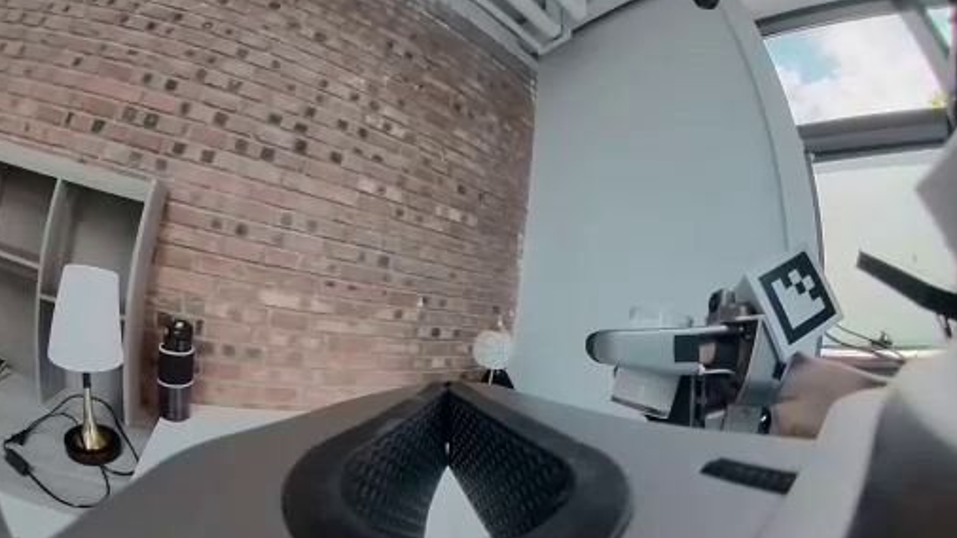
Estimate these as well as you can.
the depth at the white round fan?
0.826 metres
